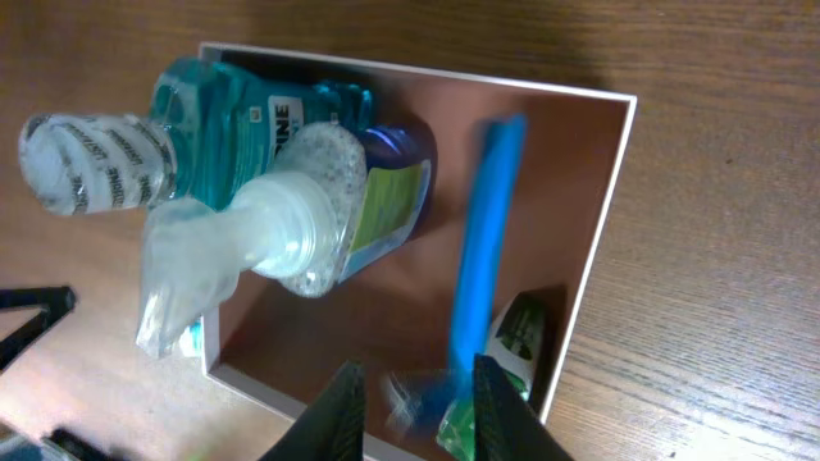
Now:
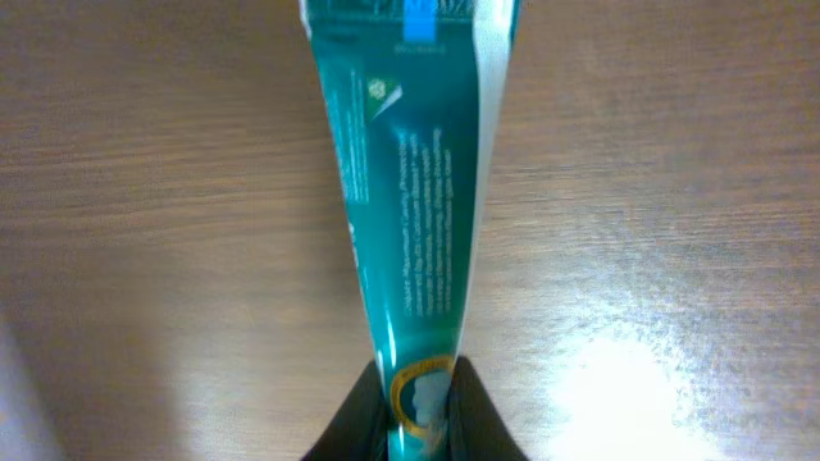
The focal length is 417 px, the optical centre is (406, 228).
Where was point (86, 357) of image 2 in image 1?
[637, 216]
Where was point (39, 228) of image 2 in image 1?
[677, 89]
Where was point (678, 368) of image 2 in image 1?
out of view
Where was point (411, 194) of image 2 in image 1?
moved
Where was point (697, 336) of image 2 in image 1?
out of view
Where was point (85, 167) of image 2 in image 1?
[782, 39]
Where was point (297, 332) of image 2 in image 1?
out of view
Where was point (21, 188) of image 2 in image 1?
[686, 50]
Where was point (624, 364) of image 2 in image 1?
out of view
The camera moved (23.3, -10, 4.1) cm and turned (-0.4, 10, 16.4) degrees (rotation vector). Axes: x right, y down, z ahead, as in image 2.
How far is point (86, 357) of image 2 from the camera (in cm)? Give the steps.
In image 1: (637, 216)
Lens distortion: small
Corrected for the turn = (637, 216) rotated by (0.4, -10, -16.4) degrees = (539, 164)
Disparity in x = 539 − 86 = 453 px
Pixels from centre = 539 − 406 = 133 px
Depth = (focal length × move right − pixels from centre × move ahead) / disparity = (417 × 23.3 − 133 × 4.1) / 453 = (9716.1 − 545.3) / 453 = 9170.8 / 453 = 20.2 cm
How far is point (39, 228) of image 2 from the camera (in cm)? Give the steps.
In image 1: (677, 89)
Lens distortion: small
Corrected for the turn = (677, 89) rotated by (0.4, -10, -16.4) degrees = (540, 42)
Disparity in x = 540 − 39 = 501 px
Pixels from centre = 540 − 406 = 134 px
Depth = (focal length × move right − pixels from centre × move ahead) / disparity = (417 × 23.3 − 134 × 4.1) / 501 = (9716.1 − 549.4) / 501 = 9166.7 / 501 = 18.3 cm
